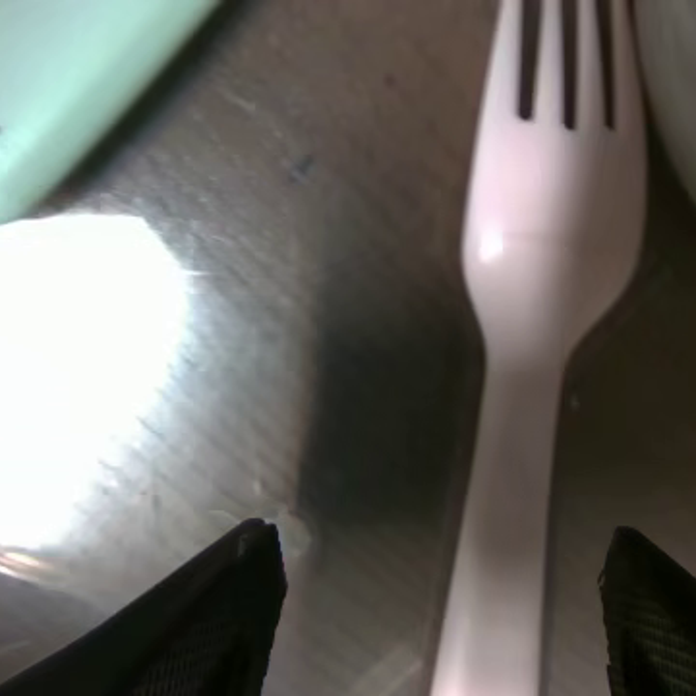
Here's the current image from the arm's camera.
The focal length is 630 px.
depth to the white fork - 9 centimetres.
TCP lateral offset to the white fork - Right 2 centimetres.
